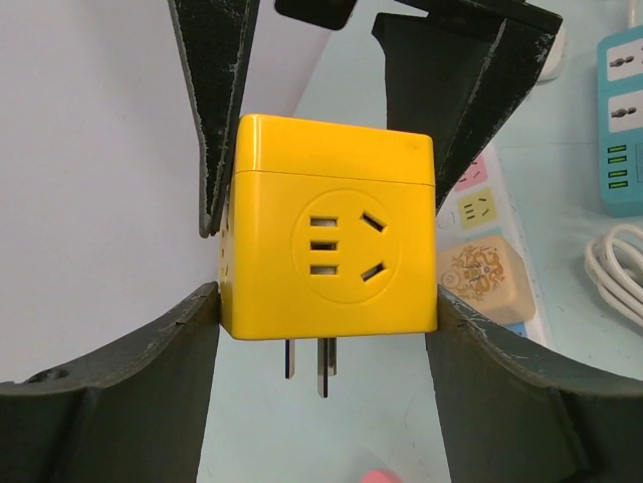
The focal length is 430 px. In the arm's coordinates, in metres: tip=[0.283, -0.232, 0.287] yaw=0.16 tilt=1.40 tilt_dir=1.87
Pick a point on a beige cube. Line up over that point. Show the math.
Beige cube: pixel (481, 266)
Going straight down, the gripper lands at: (557, 388)
Error right in the picture ≈ -0.011 m
Error up in the picture ≈ 0.078 m
Picture right, in the arm's axes = (cos(yaw), sin(yaw)) = (cos(0.16), sin(0.16)) = (0.987, 0.159)
Picture up, in the arm's axes = (-sin(yaw), cos(yaw)) = (-0.159, 0.987)
Move = error right × picture right + error up × picture up = -0.011 × (0.987, 0.159) + 0.078 × (-0.159, 0.987) = (-0.023, 0.075) m
New position = tip + move = (0.283, -0.232) + (-0.023, 0.075) = (0.260, -0.157) m
Distance to move = √((-0.023)² + 0.075²) = 0.078 m
Lined up before the move (within 0.02 m)? 0.078 ≥ 0.02, so no
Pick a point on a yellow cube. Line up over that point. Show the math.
Yellow cube: pixel (328, 233)
Going straight down, the gripper lands at: (557, 388)
Error right in the picture ≈ 0.027 m, after correcting for the viewing angle (in raw pixels, the point is left of the landing spot)
Error up in the picture ≈ 0.003 m
Picture right, in the arm's axes = (cos(yaw), sin(yaw)) = (cos(0.16), sin(0.16)) = (0.987, 0.159)
Picture up, in the arm's axes = (-sin(yaw), cos(yaw)) = (-0.159, 0.987)
Move = error right × picture right + error up × picture up = 0.027 × (0.987, 0.159) + 0.003 × (-0.159, 0.987) = (0.026, 0.007) m
New position = tip + move = (0.283, -0.232) + (0.026, 0.007) = (0.309, -0.225) m
Distance to move = √(0.026² + 0.007²) = 0.027 m
Lined up before the move (within 0.02 m)? 0.027 ≥ 0.02, so no
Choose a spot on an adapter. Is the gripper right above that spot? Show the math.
Adapter: pixel (638, 160)
Going straight down, the gripper lands at: (557, 388)
Error right in the picture ≈ 0.102 m
Error up in the picture ≈ 0.152 m
Picture right, in the arm's axes = (cos(yaw), sin(yaw)) = (cos(0.16), sin(0.16)) = (0.987, 0.159)
Picture up, in the arm's axes = (-sin(yaw), cos(yaw)) = (-0.159, 0.987)
Move = error right × picture right + error up × picture up = 0.102 × (0.987, 0.159) + 0.152 × (-0.159, 0.987) = (0.077, 0.166) m
New position = tip + move = (0.283, -0.232) + (0.077, 0.166) = (0.360, -0.066) m
Distance to move = √(0.077² + 0.166²) = 0.183 m
Lined up (within 0.02 m)? 0.183 ≥ 0.02, so no
